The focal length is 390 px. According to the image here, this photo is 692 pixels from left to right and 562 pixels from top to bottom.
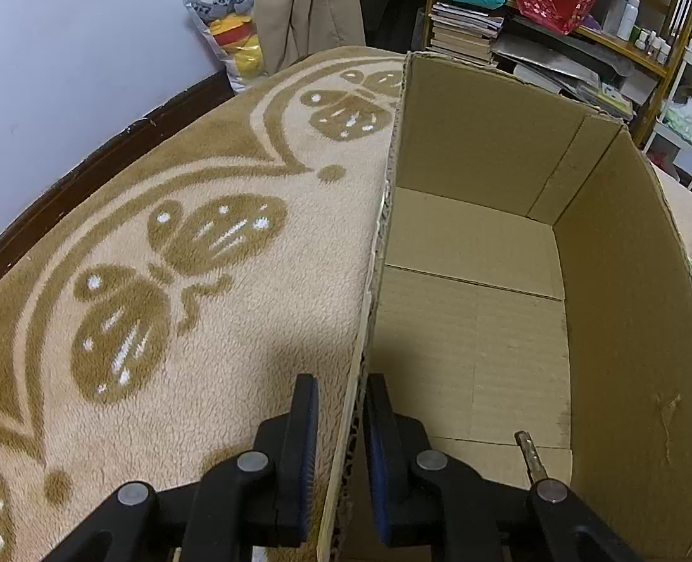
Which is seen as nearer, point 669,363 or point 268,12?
point 669,363

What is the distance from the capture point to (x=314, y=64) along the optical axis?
1.502ft

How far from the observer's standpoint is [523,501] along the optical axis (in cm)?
6.8

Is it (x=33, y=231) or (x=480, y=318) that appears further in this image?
(x=33, y=231)

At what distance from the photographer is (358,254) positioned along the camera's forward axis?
0.875 ft

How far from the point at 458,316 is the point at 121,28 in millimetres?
1081

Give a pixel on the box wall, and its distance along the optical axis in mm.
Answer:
(357, 398), 101 mm

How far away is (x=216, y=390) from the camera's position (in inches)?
8.23

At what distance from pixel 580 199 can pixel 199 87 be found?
118.8 cm

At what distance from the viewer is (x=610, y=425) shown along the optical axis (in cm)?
15.9

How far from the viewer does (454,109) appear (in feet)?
0.688

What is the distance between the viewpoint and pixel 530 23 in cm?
79.6

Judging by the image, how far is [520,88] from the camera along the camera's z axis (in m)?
0.186

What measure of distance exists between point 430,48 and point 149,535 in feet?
3.822

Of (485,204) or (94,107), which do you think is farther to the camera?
(94,107)

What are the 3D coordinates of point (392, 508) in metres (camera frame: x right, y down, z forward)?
(0.010, 0.045, 0.069)

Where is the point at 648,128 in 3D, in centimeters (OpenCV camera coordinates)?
(81.6, -41.3, 75.7)

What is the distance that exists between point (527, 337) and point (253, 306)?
0.173 metres
